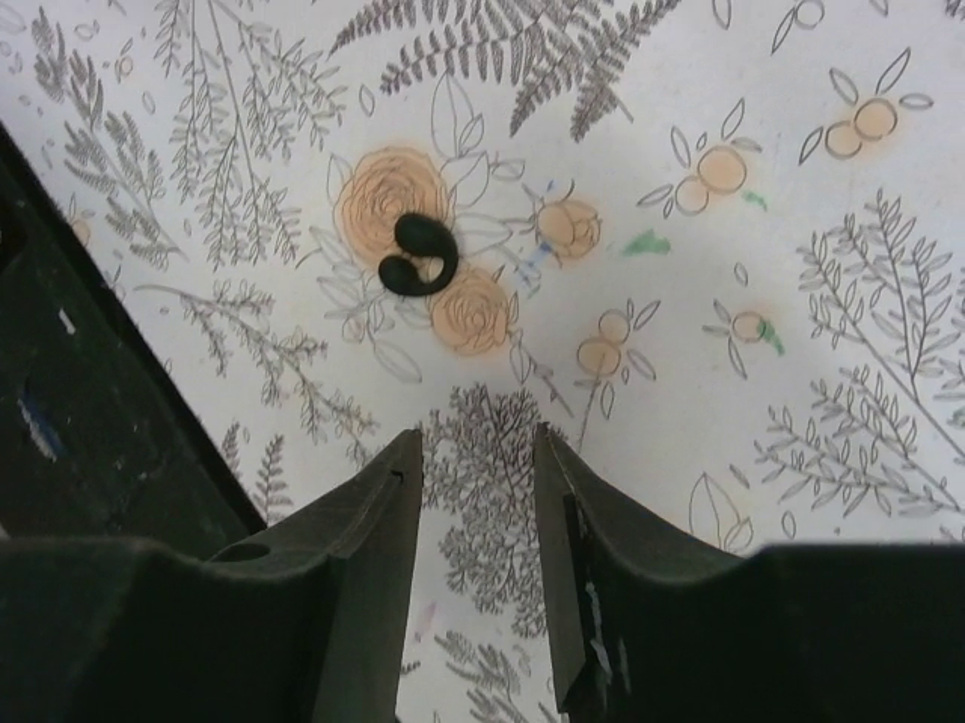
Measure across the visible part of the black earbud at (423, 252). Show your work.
Physical size ≈ 2.5 cm
Edges: (406, 296), (437, 220)
Size in the image = √((437 − 406)² + (296 − 220)²) = 82 px
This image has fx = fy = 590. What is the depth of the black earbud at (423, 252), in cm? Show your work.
Distance from the camera = focal length × physical size / size in the image = 590 × 2.5 / 82 = 18.0 cm
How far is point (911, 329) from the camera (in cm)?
15.0
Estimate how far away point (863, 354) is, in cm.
15.4
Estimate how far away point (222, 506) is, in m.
0.233
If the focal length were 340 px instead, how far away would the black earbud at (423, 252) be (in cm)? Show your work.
Distance from the camera = focal length × physical size / size in the image = 340 × 2.5 / 82 = 10.4 cm
